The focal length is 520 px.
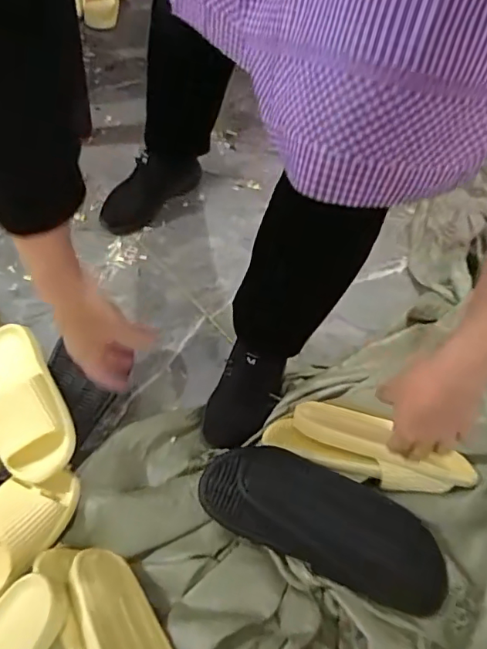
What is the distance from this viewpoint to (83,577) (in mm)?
562

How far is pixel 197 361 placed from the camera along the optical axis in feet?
2.878

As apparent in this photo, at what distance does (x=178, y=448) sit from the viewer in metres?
0.754

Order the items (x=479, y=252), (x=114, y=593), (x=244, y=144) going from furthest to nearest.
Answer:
(x=244, y=144) > (x=479, y=252) > (x=114, y=593)

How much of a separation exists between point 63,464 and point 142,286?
16.17 inches

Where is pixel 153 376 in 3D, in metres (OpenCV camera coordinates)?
(-0.149, 0.088, 0.837)

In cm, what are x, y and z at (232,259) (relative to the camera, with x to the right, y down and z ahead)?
(-2.4, -13.0, 107.4)

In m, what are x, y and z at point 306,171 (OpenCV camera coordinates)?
(0.061, -0.149, 0.528)

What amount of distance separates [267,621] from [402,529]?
213 millimetres

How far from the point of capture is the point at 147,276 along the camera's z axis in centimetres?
97.6

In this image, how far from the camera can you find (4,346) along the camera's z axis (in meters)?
0.753

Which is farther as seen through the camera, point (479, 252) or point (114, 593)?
point (479, 252)

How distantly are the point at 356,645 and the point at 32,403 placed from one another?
1.684ft

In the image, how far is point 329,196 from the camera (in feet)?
1.743

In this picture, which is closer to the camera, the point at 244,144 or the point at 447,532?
the point at 447,532

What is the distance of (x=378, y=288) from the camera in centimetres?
112.5

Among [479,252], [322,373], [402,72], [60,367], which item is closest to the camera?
[402,72]

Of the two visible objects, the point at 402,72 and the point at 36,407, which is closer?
the point at 402,72

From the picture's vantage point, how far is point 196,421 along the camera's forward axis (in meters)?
0.800

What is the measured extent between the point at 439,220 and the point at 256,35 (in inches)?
29.38

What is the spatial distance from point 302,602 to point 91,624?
25.7cm

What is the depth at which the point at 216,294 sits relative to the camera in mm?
984

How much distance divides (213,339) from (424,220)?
0.528 metres
